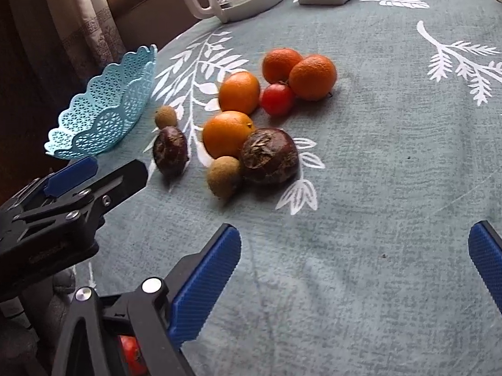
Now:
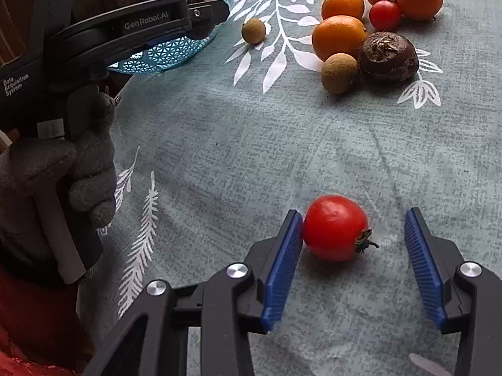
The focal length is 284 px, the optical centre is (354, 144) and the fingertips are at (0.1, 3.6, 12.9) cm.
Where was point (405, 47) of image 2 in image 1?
[282, 148]
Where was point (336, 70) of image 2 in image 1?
[216, 178]
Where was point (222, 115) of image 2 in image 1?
[137, 215]
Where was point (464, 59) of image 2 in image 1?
[350, 148]
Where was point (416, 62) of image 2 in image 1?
[294, 161]
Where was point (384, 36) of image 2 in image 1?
[261, 137]
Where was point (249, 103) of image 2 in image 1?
[157, 203]
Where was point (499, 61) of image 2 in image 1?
[389, 145]
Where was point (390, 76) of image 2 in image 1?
[267, 181]
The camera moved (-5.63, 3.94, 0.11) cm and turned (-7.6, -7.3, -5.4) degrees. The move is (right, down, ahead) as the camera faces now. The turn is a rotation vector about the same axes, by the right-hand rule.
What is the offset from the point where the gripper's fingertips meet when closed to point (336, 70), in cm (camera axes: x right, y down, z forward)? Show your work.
Match in image 1: (216, 178)
Lens distortion: too large to triangulate
Depth: about 17.9 cm
Right of the camera: about -1.2 cm
Down from the camera: about -4.8 cm
From the fingertips = (right, down, depth) - fingertips = (-1.2, -4.8, 17.9) - (0.1, 3.6, 12.9) = (-1.3, -8.4, 5.0) cm
Is that point where the fingertips would close? no
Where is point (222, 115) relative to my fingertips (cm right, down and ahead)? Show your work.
Match in image 1: (137, 215)
Lens distortion: too large to triangulate
Depth: about 20.5 cm
Right of the camera: about -10.3 cm
Down from the camera: about -2.2 cm
From the fingertips = (right, down, depth) - fingertips = (-10.3, -2.2, 20.5) - (0.1, 3.6, 12.9) = (-10.4, -5.8, 7.6) cm
Is that point where the fingertips would close? no
